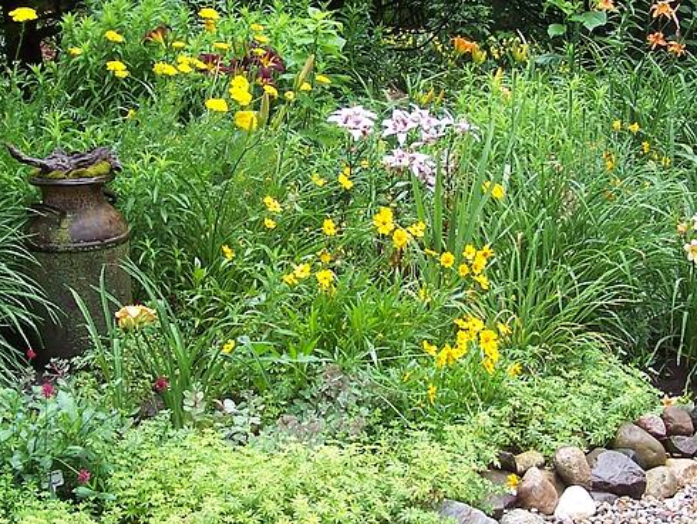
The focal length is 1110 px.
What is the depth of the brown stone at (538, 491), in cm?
311.1
